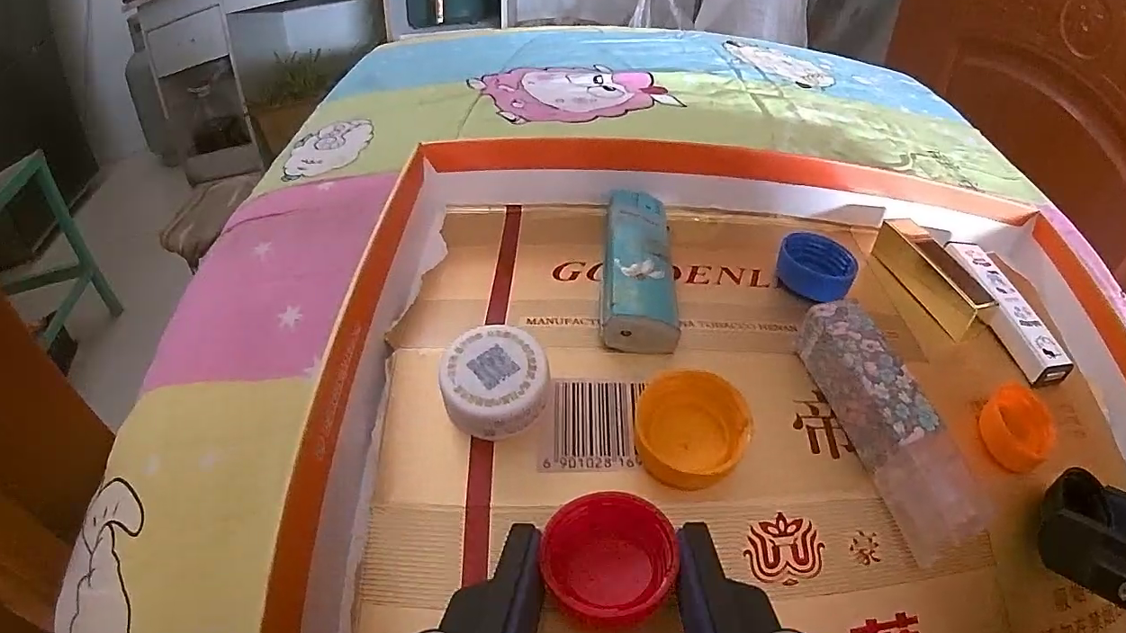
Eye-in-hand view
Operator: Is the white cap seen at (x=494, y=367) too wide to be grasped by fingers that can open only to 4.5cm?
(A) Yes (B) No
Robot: (B)
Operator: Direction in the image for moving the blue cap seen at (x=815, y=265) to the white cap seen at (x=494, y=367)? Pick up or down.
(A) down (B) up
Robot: (A)
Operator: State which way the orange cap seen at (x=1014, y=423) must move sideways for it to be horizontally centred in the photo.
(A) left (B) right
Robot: (A)
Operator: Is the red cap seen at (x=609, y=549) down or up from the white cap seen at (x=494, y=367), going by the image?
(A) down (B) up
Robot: (A)
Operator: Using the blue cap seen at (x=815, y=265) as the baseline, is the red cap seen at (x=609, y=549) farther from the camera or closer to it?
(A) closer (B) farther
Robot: (A)
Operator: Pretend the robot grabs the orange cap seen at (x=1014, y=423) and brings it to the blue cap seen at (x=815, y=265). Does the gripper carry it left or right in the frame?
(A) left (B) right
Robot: (A)
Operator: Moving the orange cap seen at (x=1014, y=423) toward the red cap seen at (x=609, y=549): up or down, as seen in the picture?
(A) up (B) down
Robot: (B)
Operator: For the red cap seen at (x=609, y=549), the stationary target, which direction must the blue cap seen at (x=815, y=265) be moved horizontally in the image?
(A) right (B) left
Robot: (B)
